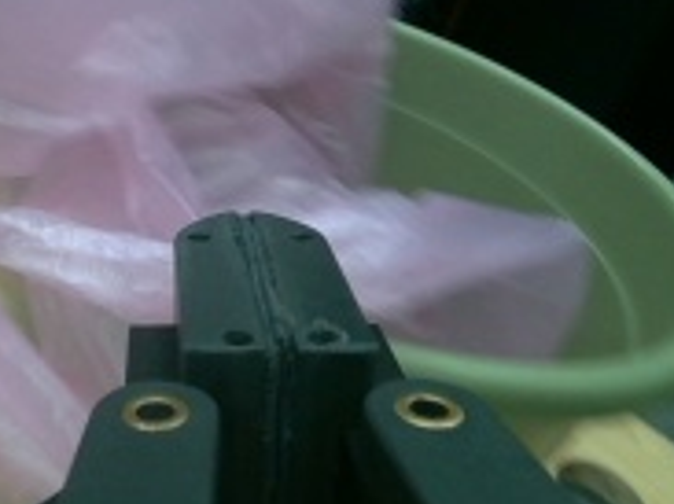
How far does the surface at (476, 148) lie from the point of view of this shot (meters)?
0.33
Tell me how far into the scene the surface at (274, 428) sits, measured from the camera. Answer in meters.
0.08
Depth estimate for the surface at (594, 336), please. Answer in meters.
0.27
which of the surface at (197, 296) and the surface at (532, 5) does the camera see from farther away
surface at (532, 5)
